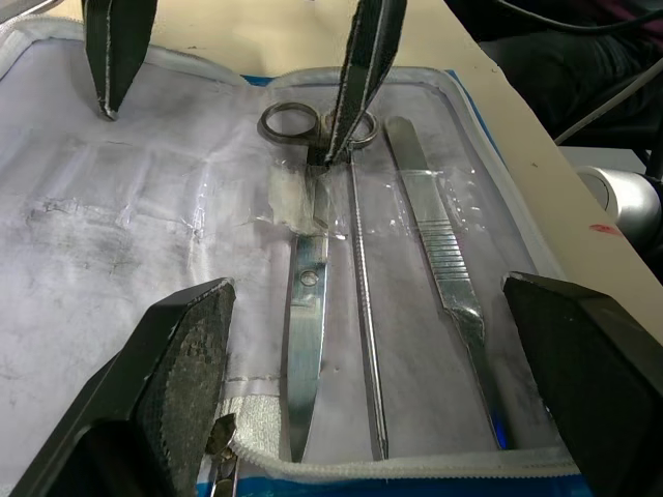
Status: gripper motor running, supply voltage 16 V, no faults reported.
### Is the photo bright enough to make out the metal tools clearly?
Yes, clearly visible

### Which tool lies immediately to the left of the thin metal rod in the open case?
The scissors lie immediately to the left of the thin rod.

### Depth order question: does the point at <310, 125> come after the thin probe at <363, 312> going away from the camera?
yes

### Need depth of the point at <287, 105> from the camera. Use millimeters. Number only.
158

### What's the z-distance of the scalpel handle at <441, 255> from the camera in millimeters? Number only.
115

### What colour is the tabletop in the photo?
Cream or pale yellow

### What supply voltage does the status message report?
16 V

